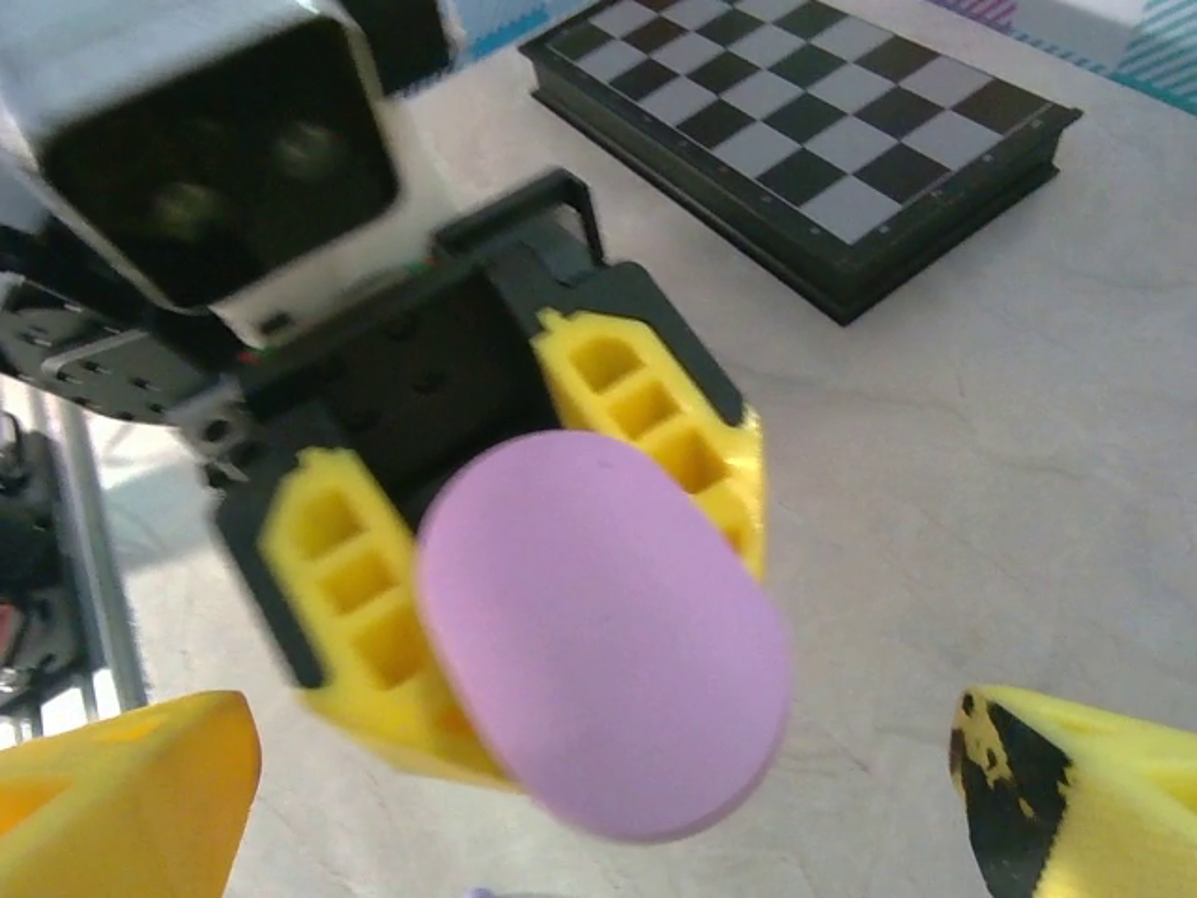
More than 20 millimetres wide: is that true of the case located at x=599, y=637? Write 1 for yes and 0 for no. 1
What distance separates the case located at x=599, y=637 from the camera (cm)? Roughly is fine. 10 centimetres.
